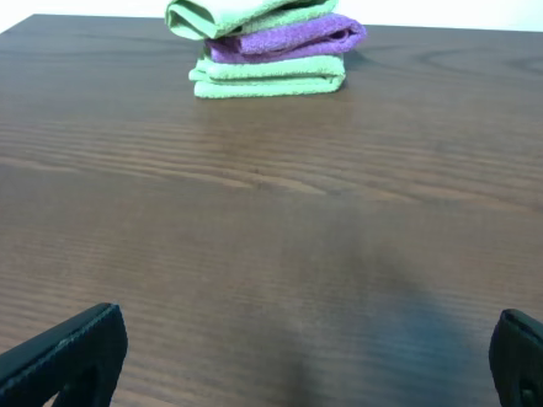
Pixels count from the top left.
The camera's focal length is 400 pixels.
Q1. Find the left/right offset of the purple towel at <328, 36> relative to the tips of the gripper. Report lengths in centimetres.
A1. 2.4 centimetres right.

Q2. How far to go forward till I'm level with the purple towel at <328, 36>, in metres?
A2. 0.379 metres.

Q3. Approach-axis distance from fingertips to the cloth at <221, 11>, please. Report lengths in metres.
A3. 0.313 metres.

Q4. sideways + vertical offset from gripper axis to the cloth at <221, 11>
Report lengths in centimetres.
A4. 7.4 centimetres left and 5.6 centimetres up.

